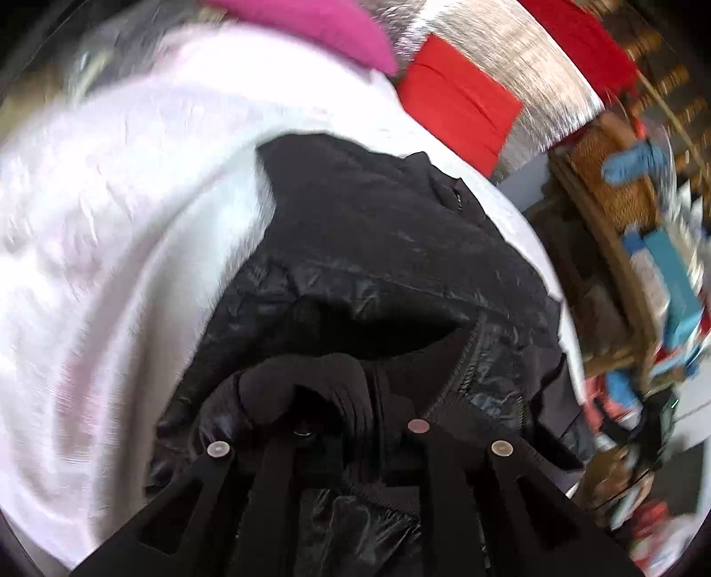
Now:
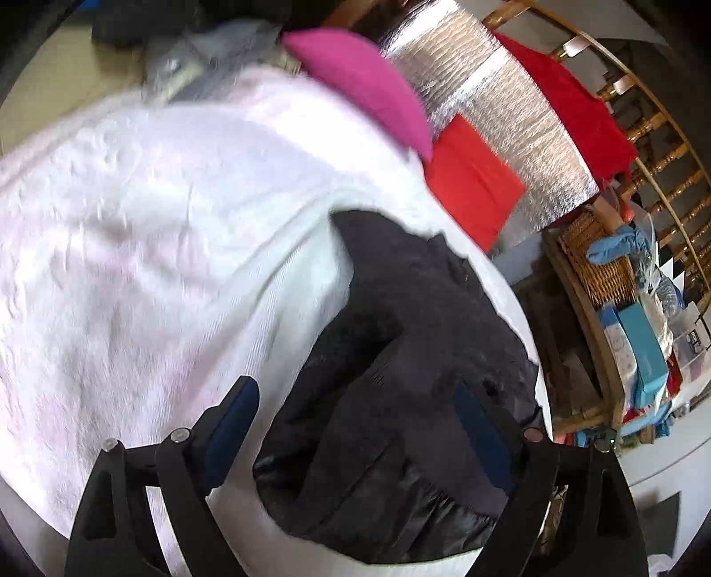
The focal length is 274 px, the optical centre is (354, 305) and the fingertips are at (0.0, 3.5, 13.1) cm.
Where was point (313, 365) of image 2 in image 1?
[208, 343]
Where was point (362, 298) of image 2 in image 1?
[271, 240]
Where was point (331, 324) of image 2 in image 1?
[231, 285]
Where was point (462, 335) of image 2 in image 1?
[451, 270]
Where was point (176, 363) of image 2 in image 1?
[60, 372]
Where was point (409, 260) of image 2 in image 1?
[364, 179]
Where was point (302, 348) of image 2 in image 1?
[197, 322]
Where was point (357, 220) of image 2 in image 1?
[285, 146]
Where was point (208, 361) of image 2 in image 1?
[88, 364]
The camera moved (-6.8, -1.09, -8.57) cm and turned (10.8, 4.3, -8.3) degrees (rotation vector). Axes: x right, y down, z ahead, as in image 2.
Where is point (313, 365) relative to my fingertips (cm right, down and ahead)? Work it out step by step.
Same point in image 1: (208, 343)
Lens distortion: too large to triangulate
Estimated depth ≈ 20.3 cm
Right of the camera ≈ -3.1 cm
Down from the camera ≈ 4.6 cm
From the fingertips = (right, down, depth) − fingertips = (-3.1, 4.6, 20.3) − (0.0, 3.5, 13.1) = (-3.1, 1.1, 7.2) cm
If I closed now, would that point be between the fingertips? no
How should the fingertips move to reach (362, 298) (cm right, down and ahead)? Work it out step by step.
Same point in image 1: (271, 240)
Lens distortion: small
With the camera's turn undone = (271, 240) rotated by (-10.8, -4.3, 8.3) degrees = (258, 279)
Disparity in x = 258 − 362 = -104 px
Pixels from centre = 258 − 354 = -96 px
Depth = (focal length × move right − pixels from centre × move ahead) / disparity = (274 × (-6.8) − (-96) × (-8.57)) / (-104) = (-1863.2 − 822.72) / (-104) = -2685.92 / (-104) = 25.8 cm
Right of the camera = (x − centre x) × depth / focal length = (362 − 354) × 25.8 / 274 = 0.8 cm
Down from the camera = (y − centre y) × depth / focal length = (298 − 305) × 25.8 / 274 = -0.7 cm
From the fingertips = (right, down, depth) − fingertips = (0.8, -0.7, 25.8) − (0.0, 3.5, 13.1) = (0.8, -4.2, 12.7) cm
If I closed now, would that point be between the fingertips? no
